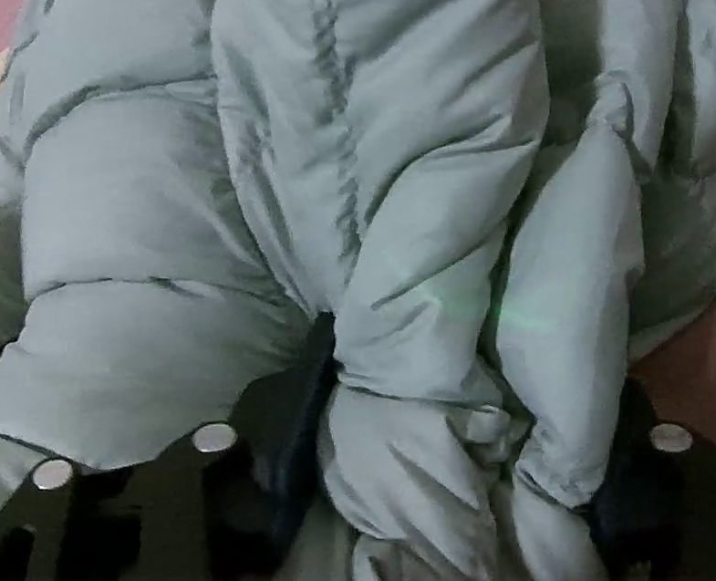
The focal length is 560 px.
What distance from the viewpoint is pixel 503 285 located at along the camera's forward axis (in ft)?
0.28

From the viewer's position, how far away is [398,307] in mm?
86

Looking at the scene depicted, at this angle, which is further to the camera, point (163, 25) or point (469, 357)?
point (163, 25)

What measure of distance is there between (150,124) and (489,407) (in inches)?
3.39

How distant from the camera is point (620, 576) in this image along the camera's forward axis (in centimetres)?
7.0

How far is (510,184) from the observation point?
8.3 cm

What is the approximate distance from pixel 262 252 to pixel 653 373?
0.08m

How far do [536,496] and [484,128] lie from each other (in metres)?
0.06

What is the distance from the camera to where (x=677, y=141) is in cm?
9.7

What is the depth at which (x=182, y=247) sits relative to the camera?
0.355ft

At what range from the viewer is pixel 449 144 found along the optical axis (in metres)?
0.09

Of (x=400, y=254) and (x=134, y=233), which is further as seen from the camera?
(x=134, y=233)

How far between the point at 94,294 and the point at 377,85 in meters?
0.07

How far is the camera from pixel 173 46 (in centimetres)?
10.8

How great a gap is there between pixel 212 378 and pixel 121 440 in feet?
0.07

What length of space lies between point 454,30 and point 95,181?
0.08 metres

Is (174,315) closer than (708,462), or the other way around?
(708,462)

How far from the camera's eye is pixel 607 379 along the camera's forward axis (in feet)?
0.25

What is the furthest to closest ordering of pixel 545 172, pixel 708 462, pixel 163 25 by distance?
pixel 163 25 → pixel 545 172 → pixel 708 462

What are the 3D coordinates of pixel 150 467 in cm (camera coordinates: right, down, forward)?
(-3.1, 2.7, 7.7)

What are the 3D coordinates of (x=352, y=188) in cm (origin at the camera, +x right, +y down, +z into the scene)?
(-0.1, -1.7, 9.2)

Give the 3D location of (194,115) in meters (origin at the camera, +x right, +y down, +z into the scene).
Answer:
(-0.034, -0.035, 0.109)

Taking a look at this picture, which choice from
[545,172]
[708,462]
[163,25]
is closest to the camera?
[708,462]
